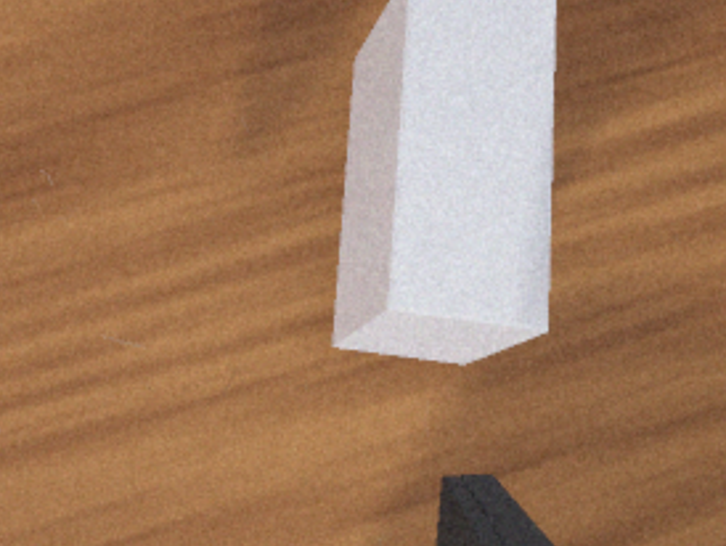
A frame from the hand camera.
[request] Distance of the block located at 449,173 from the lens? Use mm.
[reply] 184
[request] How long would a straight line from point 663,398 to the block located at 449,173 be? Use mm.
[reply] 84
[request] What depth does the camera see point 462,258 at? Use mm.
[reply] 180
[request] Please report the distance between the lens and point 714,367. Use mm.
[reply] 236
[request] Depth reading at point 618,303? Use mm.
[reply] 234
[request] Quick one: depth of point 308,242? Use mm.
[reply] 216
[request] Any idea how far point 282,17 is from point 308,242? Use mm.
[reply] 56
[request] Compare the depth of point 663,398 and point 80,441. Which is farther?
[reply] point 663,398
